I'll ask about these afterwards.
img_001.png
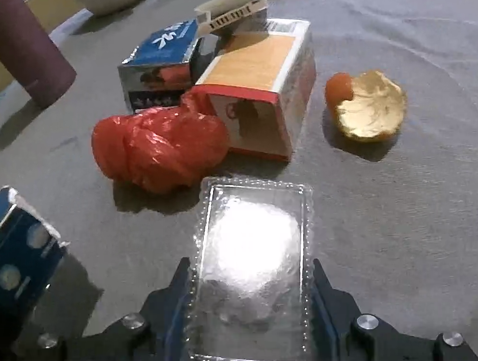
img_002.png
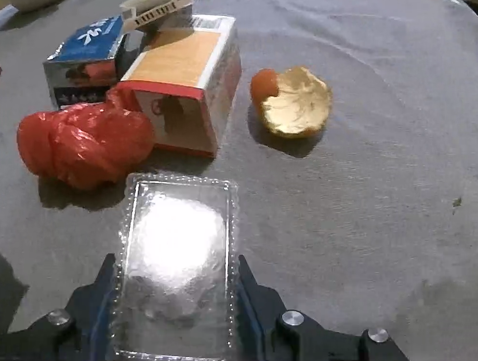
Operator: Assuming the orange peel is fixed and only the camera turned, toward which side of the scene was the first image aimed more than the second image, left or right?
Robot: left
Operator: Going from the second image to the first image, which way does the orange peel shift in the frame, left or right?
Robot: right
